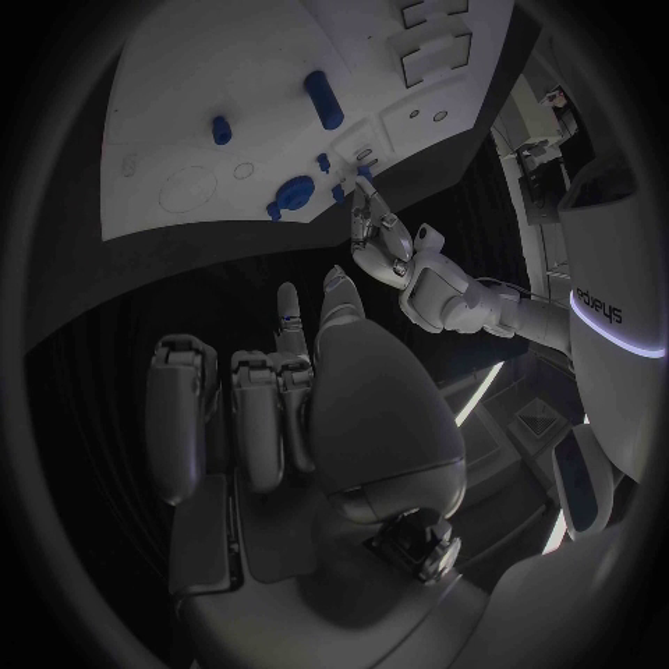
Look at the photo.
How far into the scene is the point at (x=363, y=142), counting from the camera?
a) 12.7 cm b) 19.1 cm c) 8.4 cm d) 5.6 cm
b)
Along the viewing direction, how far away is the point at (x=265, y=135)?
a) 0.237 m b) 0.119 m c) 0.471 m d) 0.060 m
b)
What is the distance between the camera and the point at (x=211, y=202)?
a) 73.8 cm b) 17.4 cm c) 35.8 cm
b)
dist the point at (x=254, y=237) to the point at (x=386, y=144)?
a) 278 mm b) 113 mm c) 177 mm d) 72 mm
a)
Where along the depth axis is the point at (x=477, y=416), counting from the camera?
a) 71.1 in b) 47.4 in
a)
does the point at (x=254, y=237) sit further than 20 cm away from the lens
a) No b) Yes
b)
